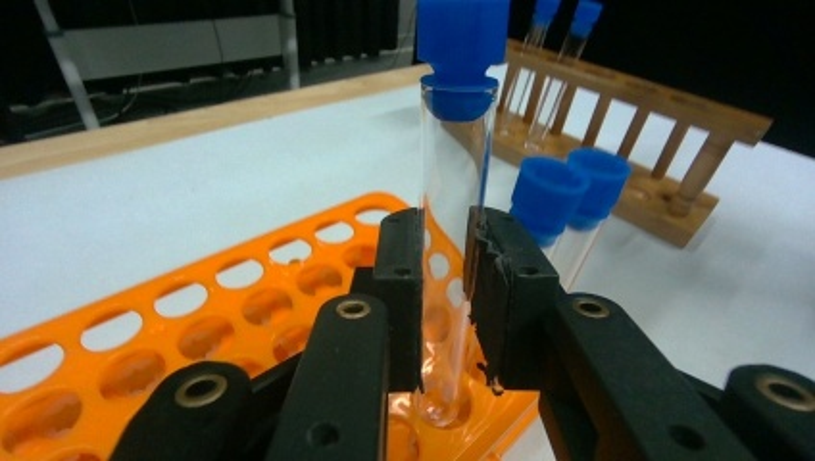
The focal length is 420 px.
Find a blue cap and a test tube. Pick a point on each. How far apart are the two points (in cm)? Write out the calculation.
Blue cap: pixel (550, 185), depth ~ 9.4 cm
Test tube: pixel (604, 168), depth ~ 11.0 cm
Gap in the image plane ~ 2.1 cm
Depth gap = 11.0 - 9.4 = 1.6 cm
Total distance = sqrt(gap in the image plane**2 + depth gap**2) = sqrt(2.1**2 + 1.6**2) = 2.6 cm
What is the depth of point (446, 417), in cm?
12.2
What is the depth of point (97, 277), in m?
0.218
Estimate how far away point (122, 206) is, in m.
0.266
